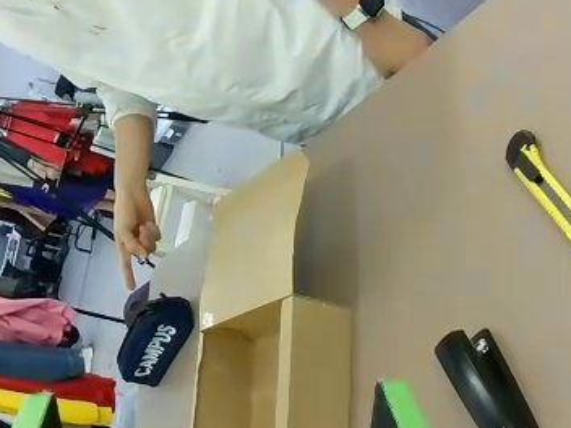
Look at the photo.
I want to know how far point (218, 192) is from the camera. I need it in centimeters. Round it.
approximately 316 centimeters

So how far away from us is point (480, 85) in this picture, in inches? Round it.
approximately 23 inches

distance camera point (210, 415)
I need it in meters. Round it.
approximately 0.79 meters

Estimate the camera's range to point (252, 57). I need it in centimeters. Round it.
approximately 77 centimeters

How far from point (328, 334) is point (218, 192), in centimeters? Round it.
approximately 255 centimeters

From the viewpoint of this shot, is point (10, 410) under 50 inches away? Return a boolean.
false

